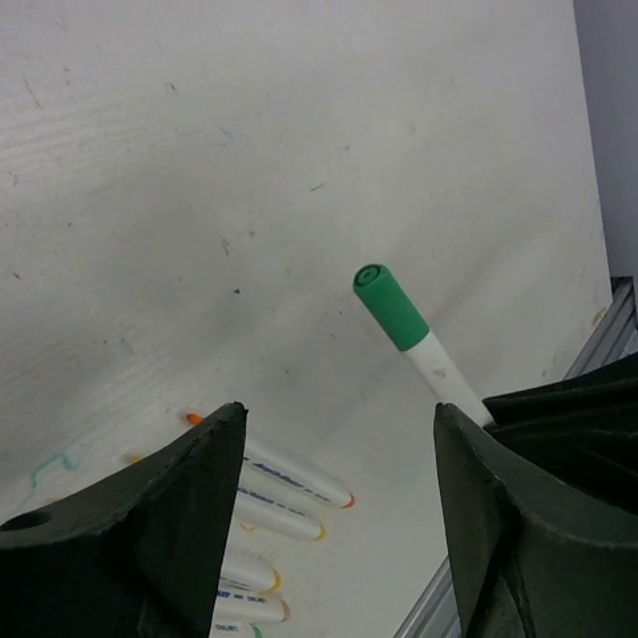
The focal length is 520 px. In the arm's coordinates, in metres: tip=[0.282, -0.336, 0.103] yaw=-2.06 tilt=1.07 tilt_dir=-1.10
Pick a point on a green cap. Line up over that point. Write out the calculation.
Green cap: pixel (380, 293)
Going straight down, the gripper lands at: (184, 375)
Offset right in the image ≈ 0.013 m
Offset up in the image ≈ 0.033 m
Image right, in the arm's axes = (cos(yaw), sin(yaw)) = (cos(-2.06), sin(-2.06)) = (-0.470, -0.883)
Image up, in the arm's axes = (-sin(yaw), cos(yaw)) = (0.883, -0.470)
Move = offset right × image right + offset up × image up = 0.013 × (-0.470, -0.883) + 0.033 × (0.883, -0.470) = (0.023, -0.027) m
New position = tip + move = (0.282, -0.336) + (0.023, -0.027) = (0.305, -0.363) m
Distance to move = √(0.023² + (-0.027)²) = 0.035 m
Already lined up (within 0.02 m)? 0.035 ≥ 0.02, so no
